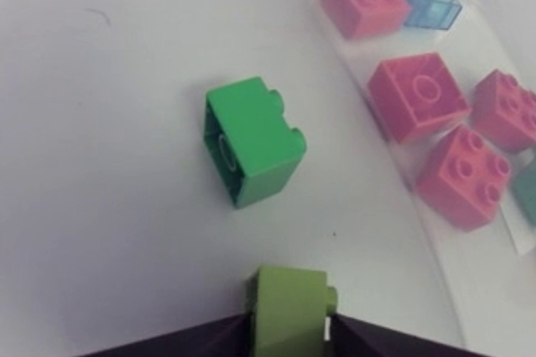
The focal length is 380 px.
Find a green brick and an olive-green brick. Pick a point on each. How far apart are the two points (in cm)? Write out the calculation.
Green brick: at (256, 141), depth ≈ 10.8 cm
Olive-green brick: at (284, 324), depth ≈ 9.5 cm
Difference in the image plane ≈ 5.1 cm
Depth difference = 10.8 - 9.5 = 1.3 cm
Total distance = sqrt(difference in the image plane^2 + depth difference^2) = sqrt(5.1^2 + 1.3^2) = 5.3 cm
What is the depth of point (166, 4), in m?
0.151
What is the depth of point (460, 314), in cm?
14.5
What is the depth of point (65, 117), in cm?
12.6
